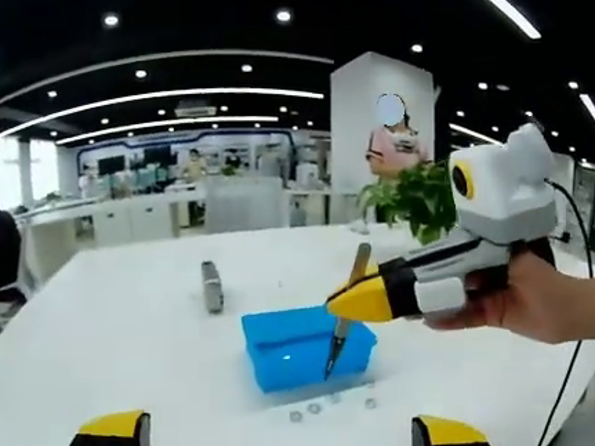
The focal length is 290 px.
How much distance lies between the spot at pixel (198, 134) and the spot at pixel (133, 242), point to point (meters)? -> approx 3.43 m
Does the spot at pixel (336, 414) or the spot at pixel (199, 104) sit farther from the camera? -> Looks like the spot at pixel (199, 104).
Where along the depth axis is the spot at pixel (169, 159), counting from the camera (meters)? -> 4.99 m.
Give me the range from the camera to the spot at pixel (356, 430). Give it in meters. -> I'd say 0.26 m.
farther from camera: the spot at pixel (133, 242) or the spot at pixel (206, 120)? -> It would be the spot at pixel (206, 120).
